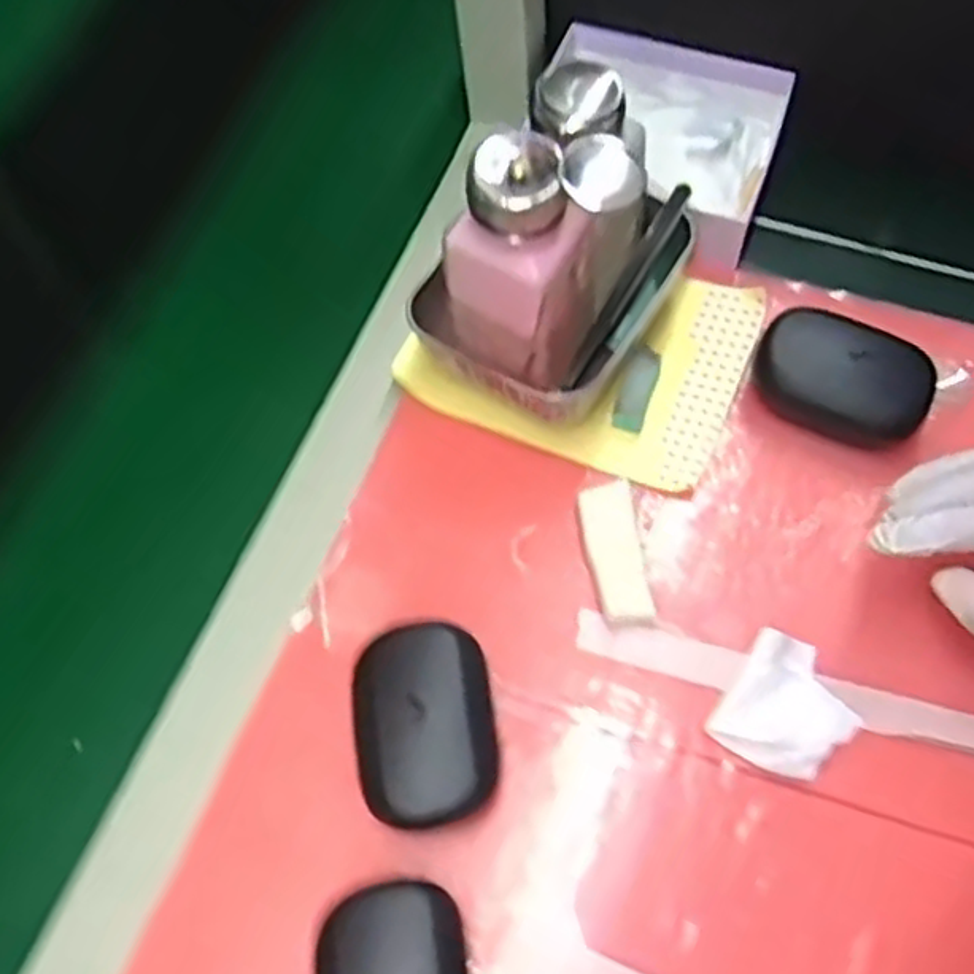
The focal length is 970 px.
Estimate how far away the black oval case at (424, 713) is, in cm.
40.2
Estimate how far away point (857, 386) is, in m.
0.453
